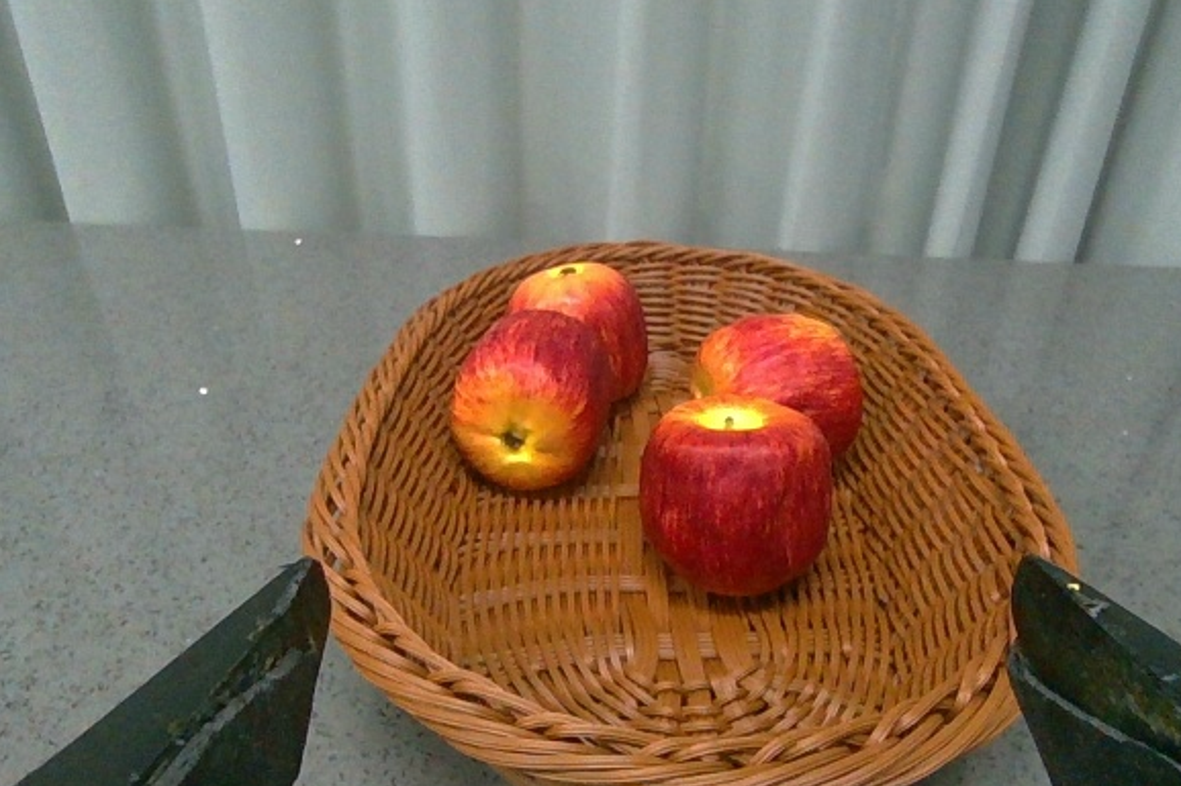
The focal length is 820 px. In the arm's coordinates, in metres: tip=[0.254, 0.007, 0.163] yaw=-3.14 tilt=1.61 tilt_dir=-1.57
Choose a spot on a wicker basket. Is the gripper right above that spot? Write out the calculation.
Wicker basket: pixel (673, 719)
Spot straight below the gripper: below the picture
Error right in the picture ≈ 0.022 m
Error up in the picture ≈ 0.093 m
Picture right, in the arm's axes = (cos(yaw), sin(yaw)) = (cos(-3.14), sin(-3.14)) = (-1.000, -0.002)
Picture up, in the arm's axes = (-sin(yaw), cos(yaw)) = (0.002, -1.000)
Move = error right × picture right + error up × picture up = 0.022 × (-1.000, -0.002) + 0.093 × (0.002, -1.000) = (-0.022, -0.093) m
Target = tip + move = (0.254, 0.007) + (-0.022, -0.093) = (0.232, -0.086) m
Length of the move = √((-0.022)² + (-0.093)²) = 0.096 m
Lined up (within 0.02 m)? 0.096 ≥ 0.02, so no
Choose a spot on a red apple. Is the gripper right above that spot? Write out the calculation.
Red apple: pixel (587, 290)
Spot straight below the gripper: below the picture
Error right in the picture ≈ -0.005 m
Error up in the picture ≈ 0.278 m
Picture right, in the arm's axes = (cos(yaw), sin(yaw)) = (cos(-3.14), sin(-3.14)) = (-1.000, -0.002)
Picture up, in the arm's axes = (-sin(yaw), cos(yaw)) = (0.002, -1.000)
Move = error right × picture right + error up × picture up = -0.005 × (-1.000, -0.002) + 0.278 × (0.002, -1.000) = (0.006, -0.278) m
Target = tip + move = (0.254, 0.007) + (0.006, -0.278) = (0.260, -0.271) m
Length of the move = √(0.006² + (-0.278)²) = 0.278 m
Lined up (within 0.02 m)? 0.278 ≥ 0.02, so no
